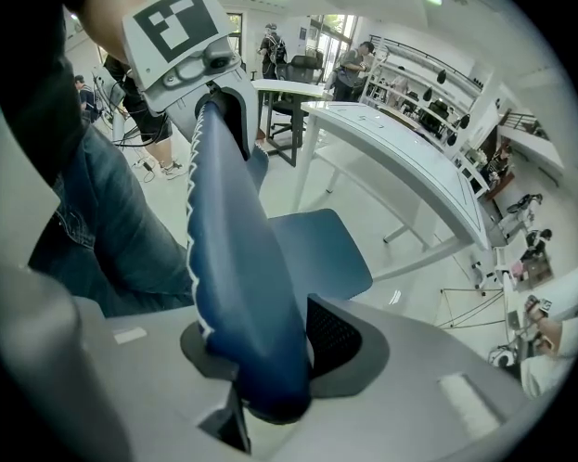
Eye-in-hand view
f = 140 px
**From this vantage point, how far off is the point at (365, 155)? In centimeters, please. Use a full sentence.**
The range from the camera to the point at (365, 155) is 63.3 centimeters.

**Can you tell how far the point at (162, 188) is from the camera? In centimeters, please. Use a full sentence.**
The distance between the lens and the point at (162, 188) is 111.2 centimeters.

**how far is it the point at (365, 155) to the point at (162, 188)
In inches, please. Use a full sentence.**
The distance from the point at (365, 155) to the point at (162, 188) is 69.9 inches.

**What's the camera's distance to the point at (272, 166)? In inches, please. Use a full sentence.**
The distance between the lens and the point at (272, 166) is 53.7 inches.

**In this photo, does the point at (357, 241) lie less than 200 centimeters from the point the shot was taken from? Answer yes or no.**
Yes

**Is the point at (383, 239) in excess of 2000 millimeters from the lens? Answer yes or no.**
No

